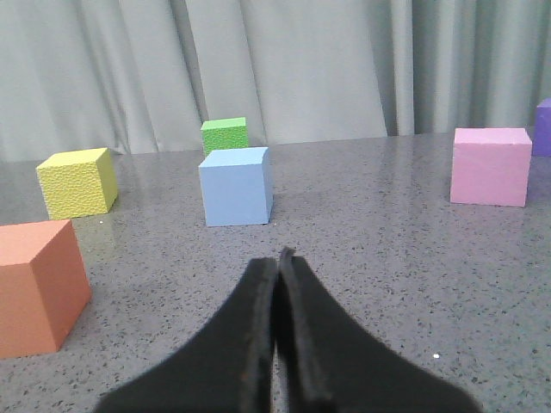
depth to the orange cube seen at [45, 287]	25cm
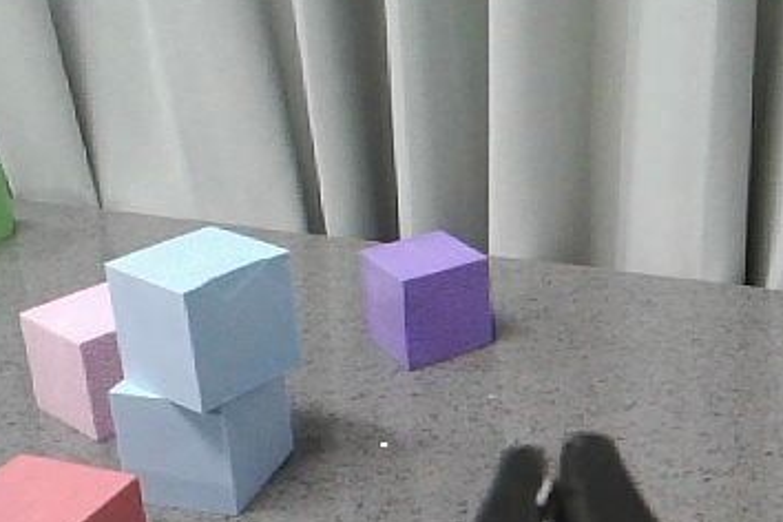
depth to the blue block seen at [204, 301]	48cm
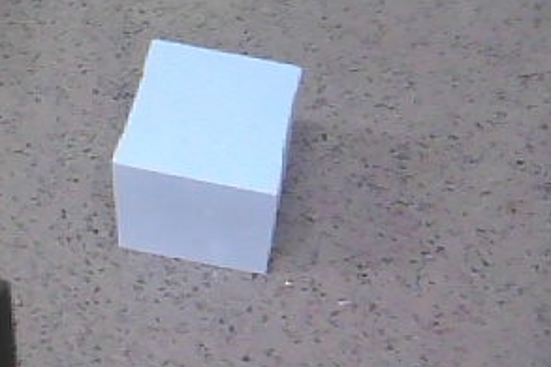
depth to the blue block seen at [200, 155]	33cm
